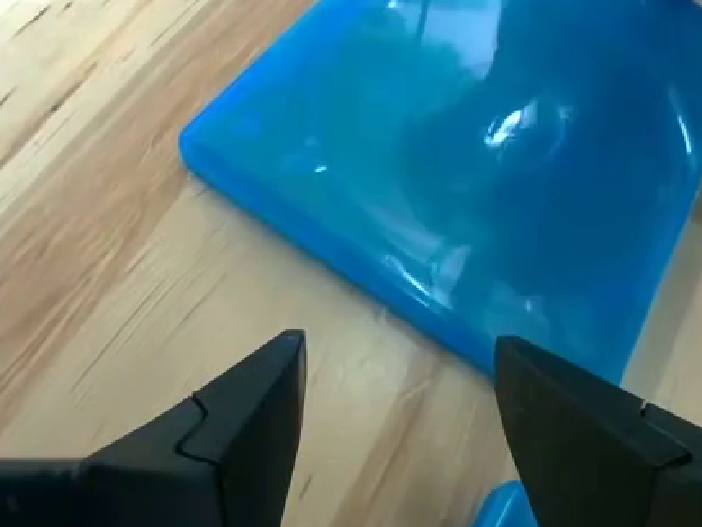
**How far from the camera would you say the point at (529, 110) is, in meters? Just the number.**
0.167

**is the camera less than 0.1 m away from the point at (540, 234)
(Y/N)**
N

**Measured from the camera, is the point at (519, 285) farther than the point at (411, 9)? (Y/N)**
N

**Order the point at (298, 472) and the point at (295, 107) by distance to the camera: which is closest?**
point at (298, 472)

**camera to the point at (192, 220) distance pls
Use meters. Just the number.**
0.140

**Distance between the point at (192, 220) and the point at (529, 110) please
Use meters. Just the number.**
0.109

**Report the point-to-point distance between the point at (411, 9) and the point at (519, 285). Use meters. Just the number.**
0.099

